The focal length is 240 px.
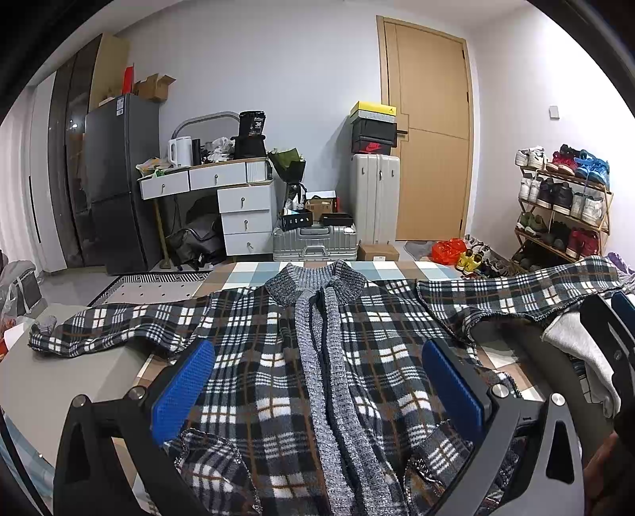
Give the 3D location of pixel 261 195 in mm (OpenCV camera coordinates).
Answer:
(-290, -371, 1159)

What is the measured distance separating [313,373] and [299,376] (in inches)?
0.61

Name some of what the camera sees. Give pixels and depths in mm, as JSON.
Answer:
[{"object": "checked bed cover", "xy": [397, 270], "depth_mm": 507}]

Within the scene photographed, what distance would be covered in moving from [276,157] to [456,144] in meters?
1.516

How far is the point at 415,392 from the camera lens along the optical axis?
21.0cm

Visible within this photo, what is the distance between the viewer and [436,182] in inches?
68.90

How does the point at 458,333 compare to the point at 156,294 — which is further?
the point at 156,294

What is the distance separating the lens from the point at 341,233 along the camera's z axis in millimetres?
1048

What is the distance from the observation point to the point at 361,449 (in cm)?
15.6

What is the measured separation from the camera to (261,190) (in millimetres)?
1149

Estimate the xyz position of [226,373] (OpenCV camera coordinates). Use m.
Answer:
(-0.108, 0.121, 0.247)

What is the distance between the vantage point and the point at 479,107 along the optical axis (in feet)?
4.739

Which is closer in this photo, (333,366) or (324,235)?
(333,366)

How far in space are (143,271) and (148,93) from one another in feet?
4.013

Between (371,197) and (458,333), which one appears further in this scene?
(371,197)

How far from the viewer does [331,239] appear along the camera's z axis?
1062 millimetres

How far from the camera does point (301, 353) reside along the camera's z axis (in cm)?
26.8

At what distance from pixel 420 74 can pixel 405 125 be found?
0.508 metres
